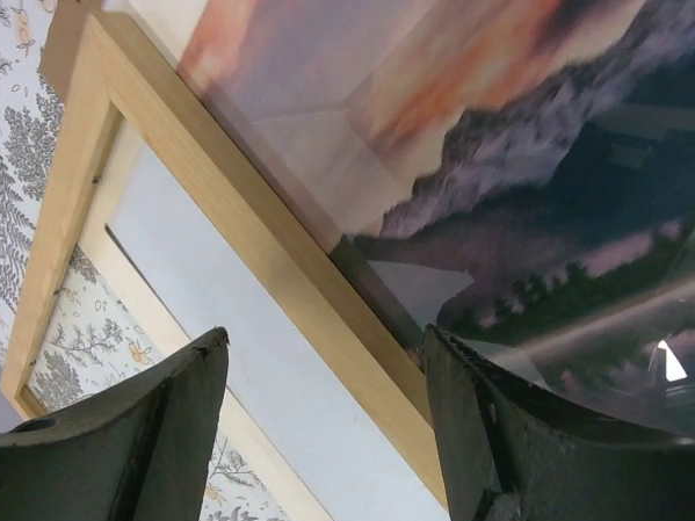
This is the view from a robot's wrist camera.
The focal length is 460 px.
Seen from the wrist camera, the light wooden strip seen at (152, 98) is offset from the fingertips by 6.2 cm to the left.
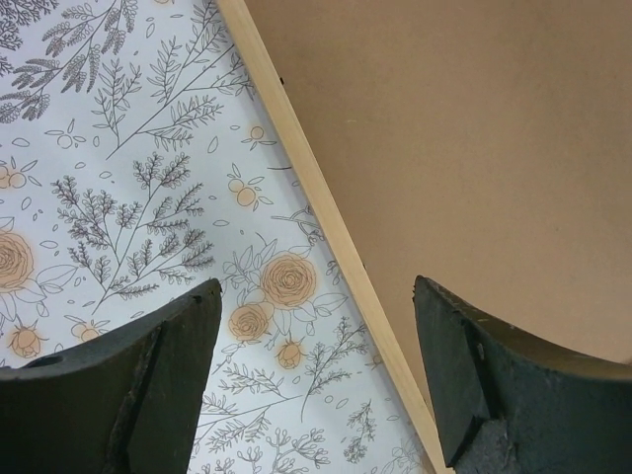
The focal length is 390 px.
Seen from the wrist camera, the light wooden strip seen at (244, 34) is offset from the fingertips by 4.4 cm to the left.
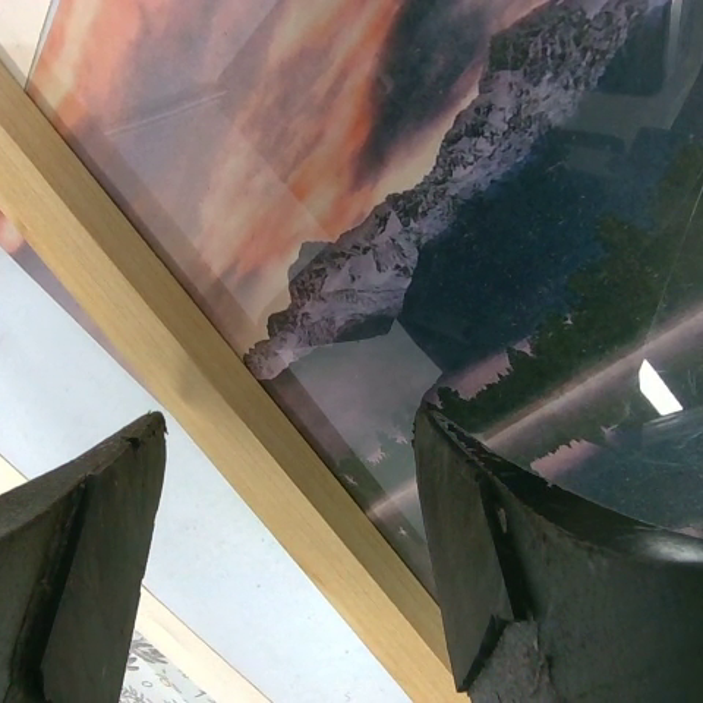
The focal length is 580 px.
Seen from the wrist camera, the light wooden strip seen at (15, 154) is offset from the fingertips by 7.0 cm to the left.
